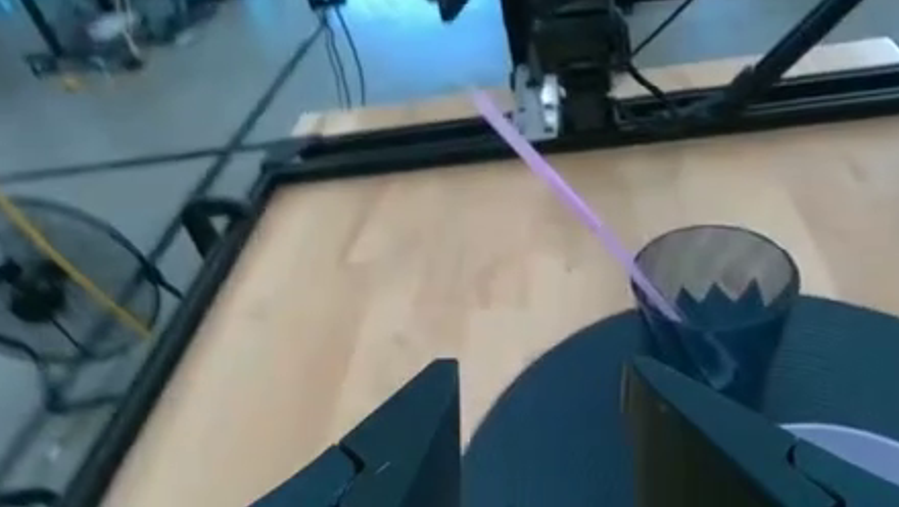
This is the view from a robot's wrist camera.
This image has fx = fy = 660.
Operator: The dark translucent cup is to the right of the end effector, true? Write 1 for yes and 0 for no.
Robot: 1
Operator: Approach-axis distance from fingertips to the dark translucent cup, please.
Robot: 282 mm.
